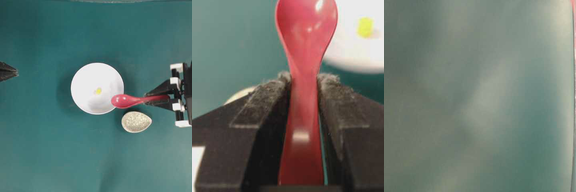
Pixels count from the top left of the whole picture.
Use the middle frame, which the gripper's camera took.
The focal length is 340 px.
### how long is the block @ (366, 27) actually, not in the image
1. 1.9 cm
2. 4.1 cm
1. 1.9 cm

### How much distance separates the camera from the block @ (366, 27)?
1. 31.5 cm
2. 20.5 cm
1. 31.5 cm

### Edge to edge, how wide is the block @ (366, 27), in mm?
14 mm

